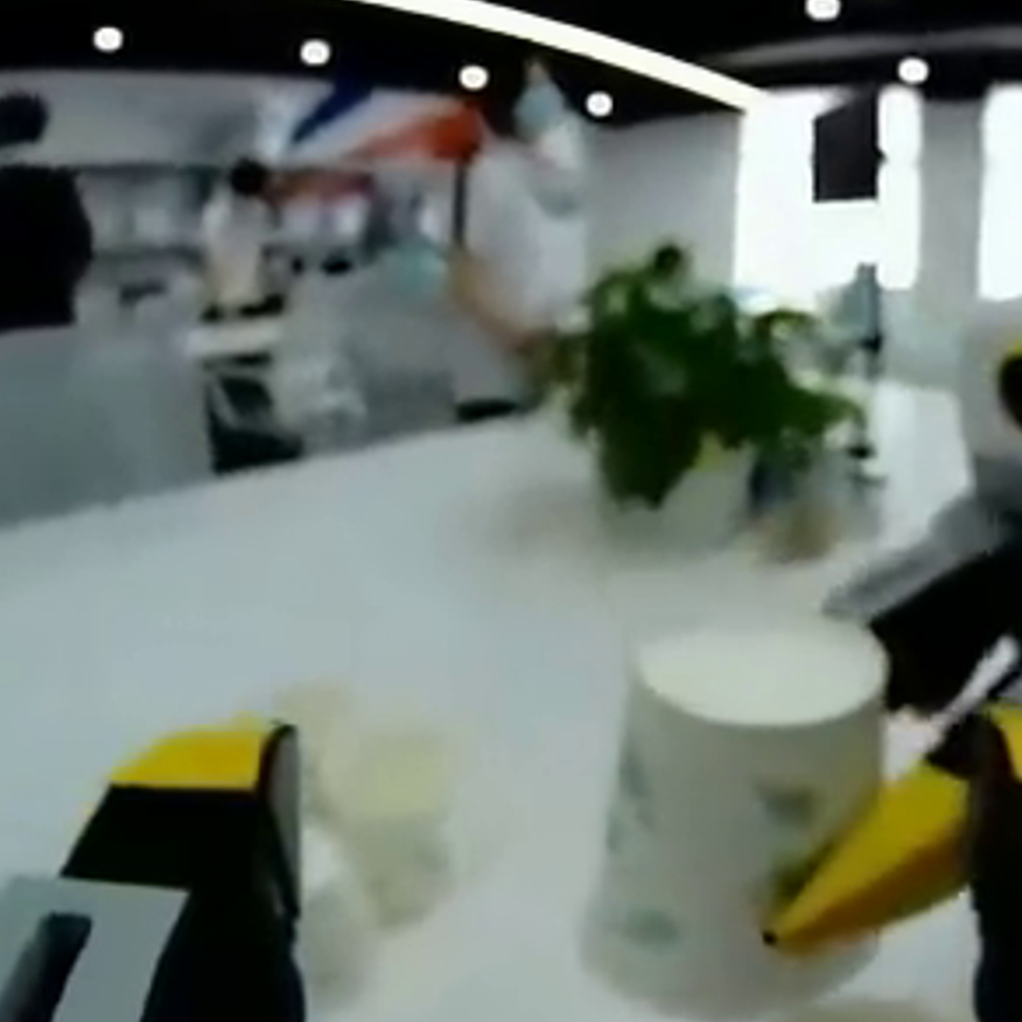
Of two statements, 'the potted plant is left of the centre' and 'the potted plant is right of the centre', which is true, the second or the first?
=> the second
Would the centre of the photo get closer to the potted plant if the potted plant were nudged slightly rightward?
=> no
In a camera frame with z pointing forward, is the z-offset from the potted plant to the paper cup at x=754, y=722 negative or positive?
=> negative
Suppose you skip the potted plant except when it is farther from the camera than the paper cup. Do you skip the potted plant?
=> no
